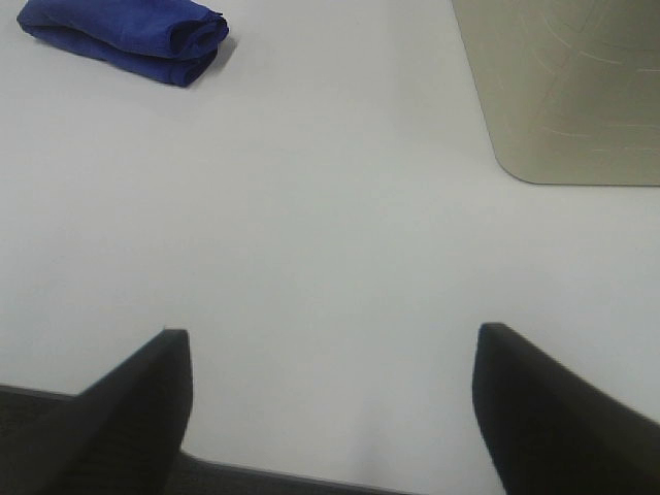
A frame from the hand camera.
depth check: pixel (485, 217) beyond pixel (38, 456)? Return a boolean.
True
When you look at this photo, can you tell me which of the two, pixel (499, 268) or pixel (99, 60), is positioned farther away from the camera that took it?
pixel (99, 60)
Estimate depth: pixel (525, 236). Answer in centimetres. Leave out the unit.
40.7
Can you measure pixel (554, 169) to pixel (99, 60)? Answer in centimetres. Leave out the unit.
42.7
